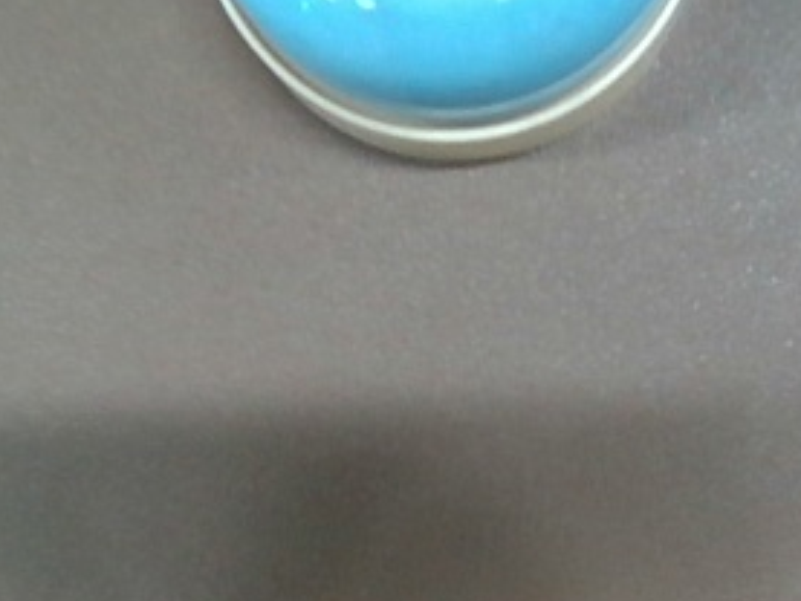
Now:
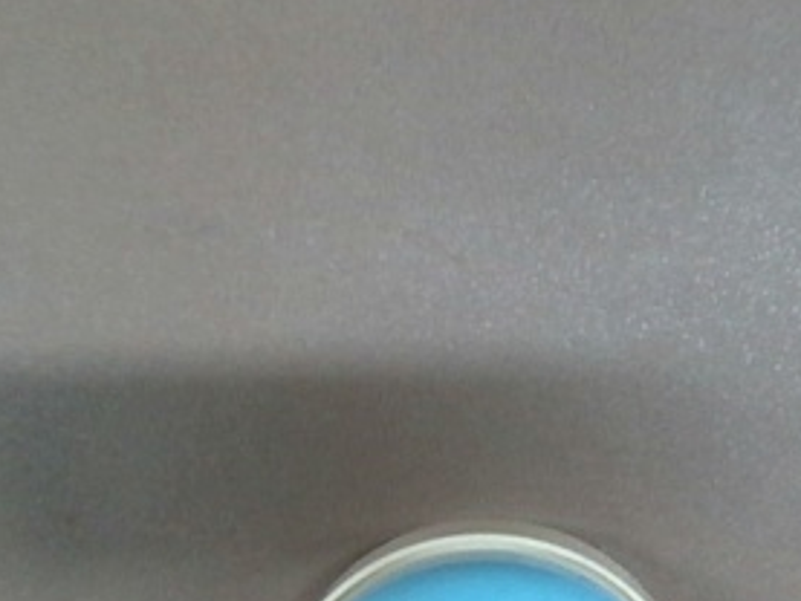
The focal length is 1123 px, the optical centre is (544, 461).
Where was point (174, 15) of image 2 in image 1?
out of view
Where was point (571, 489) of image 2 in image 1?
out of view
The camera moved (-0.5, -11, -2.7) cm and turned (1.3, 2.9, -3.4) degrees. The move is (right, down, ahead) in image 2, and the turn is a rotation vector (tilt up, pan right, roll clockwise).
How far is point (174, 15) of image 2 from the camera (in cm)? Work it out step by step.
In image 1: out of view, so can't triangulate
Depth by eye ~ 16.3 cm
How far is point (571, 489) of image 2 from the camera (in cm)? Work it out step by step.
In image 1: out of view, so can't triangulate
Depth by eye ~ 16.9 cm
